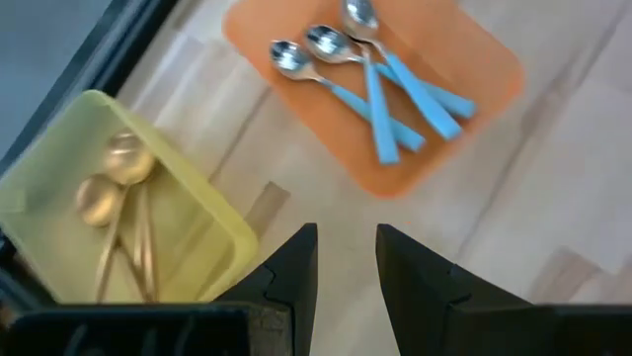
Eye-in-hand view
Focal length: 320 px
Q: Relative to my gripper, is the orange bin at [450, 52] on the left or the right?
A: right
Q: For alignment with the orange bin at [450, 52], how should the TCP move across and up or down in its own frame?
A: 10.2 centimeters right, 6.5 centimeters up
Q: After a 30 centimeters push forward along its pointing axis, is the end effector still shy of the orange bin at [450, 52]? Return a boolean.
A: False
